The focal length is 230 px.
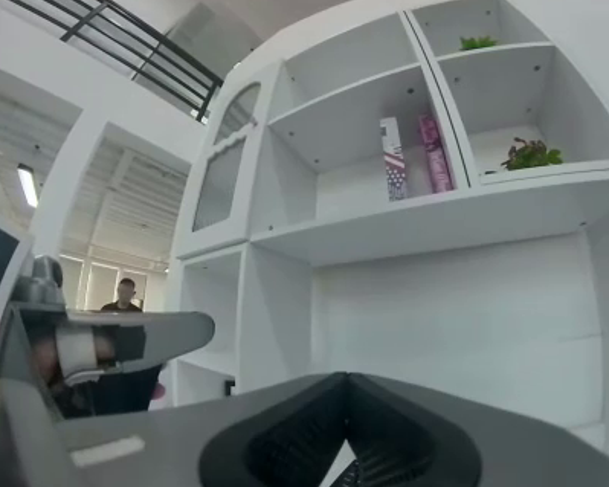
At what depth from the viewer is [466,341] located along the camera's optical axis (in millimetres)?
376

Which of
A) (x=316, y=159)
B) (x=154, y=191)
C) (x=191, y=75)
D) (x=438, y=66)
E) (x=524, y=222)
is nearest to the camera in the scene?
(x=524, y=222)

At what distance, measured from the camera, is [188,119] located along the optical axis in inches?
75.28

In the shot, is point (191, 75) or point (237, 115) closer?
point (237, 115)

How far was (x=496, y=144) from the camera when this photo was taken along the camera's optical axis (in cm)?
43.4

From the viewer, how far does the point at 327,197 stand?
699 millimetres

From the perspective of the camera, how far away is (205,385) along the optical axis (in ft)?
1.896

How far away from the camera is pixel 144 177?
2.321 m

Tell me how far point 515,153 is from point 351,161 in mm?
442

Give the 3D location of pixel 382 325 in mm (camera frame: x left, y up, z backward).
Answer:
(-180, -196, -498)

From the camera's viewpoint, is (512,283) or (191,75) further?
(191,75)

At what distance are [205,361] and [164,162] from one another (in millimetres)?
1952

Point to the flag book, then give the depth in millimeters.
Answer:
(389, 158), 416 millimeters

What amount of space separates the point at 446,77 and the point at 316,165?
43.7 centimetres

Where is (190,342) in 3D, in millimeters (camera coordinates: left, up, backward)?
(82, -67, -150)

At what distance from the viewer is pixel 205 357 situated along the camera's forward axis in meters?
0.510

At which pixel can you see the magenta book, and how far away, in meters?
[435, 158], 0.369 meters

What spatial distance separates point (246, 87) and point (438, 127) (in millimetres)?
661

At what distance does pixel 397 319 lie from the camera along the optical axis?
480mm
